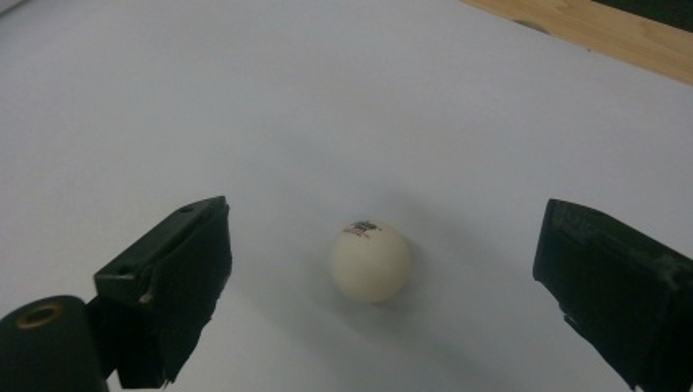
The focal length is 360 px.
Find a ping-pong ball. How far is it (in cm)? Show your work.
Location: (368, 257)
Edges: (352, 297), (388, 225)
Size in pixels = sqrt((388 - 352)**2 + (297 - 225)**2) = 80 px
Physical size ~ 3.8 cm
Depth = focal length * physical size / size in pixels = 360 * 3.8 / 80 = 17.1 cm
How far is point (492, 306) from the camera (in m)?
0.189
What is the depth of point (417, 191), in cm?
22.0
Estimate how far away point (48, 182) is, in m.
0.223
